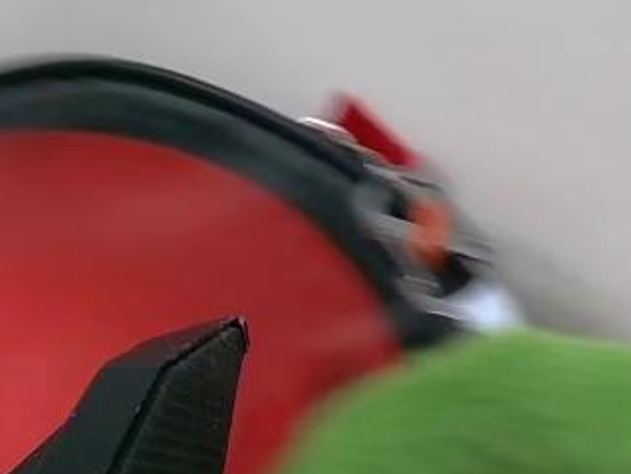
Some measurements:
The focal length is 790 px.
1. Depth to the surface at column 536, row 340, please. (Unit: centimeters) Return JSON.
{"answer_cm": 12.0}
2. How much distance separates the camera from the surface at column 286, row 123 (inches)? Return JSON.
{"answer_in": 6.4}
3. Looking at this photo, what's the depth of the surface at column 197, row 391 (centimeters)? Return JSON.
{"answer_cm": 8.8}
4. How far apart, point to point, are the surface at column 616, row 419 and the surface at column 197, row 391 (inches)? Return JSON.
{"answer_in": 2.3}
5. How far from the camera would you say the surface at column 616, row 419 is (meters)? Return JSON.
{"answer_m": 0.106}
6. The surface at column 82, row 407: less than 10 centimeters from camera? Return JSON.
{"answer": true}
